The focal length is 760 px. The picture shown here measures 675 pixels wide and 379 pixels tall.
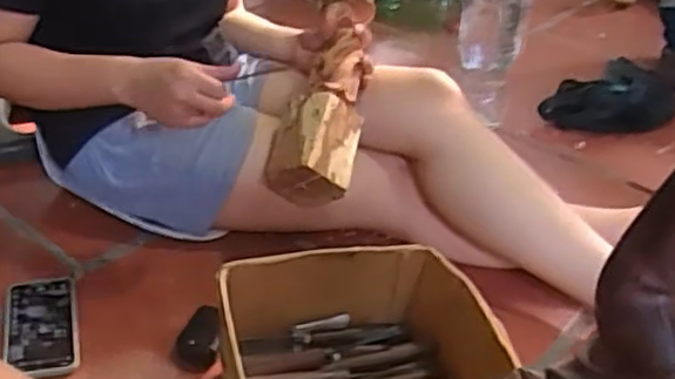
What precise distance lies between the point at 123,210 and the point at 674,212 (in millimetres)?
830

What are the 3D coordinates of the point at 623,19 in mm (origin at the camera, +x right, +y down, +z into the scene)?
(625, -370, 1763)

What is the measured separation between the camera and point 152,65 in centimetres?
83.2

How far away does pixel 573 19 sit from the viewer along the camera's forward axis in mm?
1791

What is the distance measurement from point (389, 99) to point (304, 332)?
34.3 cm

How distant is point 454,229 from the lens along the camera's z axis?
1.004m

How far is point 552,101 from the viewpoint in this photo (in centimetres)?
134.5

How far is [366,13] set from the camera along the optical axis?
3.365ft

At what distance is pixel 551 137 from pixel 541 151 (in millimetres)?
29

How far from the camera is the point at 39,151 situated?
106.0cm

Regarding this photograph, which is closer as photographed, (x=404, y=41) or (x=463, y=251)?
(x=463, y=251)

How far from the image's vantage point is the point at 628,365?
265 millimetres

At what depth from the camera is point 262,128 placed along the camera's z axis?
0.989 m

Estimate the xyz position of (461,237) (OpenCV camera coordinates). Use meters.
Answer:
(0.160, 0.064, 1.006)

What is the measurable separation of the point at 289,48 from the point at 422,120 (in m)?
0.247

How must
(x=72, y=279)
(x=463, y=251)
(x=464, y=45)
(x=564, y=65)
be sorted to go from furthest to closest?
(x=564, y=65) → (x=464, y=45) → (x=463, y=251) → (x=72, y=279)

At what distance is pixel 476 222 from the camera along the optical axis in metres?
0.993

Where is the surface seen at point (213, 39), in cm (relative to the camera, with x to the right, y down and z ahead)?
(-17.2, -20.5, 105.5)

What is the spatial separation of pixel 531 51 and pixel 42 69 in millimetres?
996

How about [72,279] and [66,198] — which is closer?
[72,279]

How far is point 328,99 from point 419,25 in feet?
2.688

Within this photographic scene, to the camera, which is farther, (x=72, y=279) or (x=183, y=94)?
(x=72, y=279)

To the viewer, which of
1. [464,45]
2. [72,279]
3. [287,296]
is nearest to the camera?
[287,296]
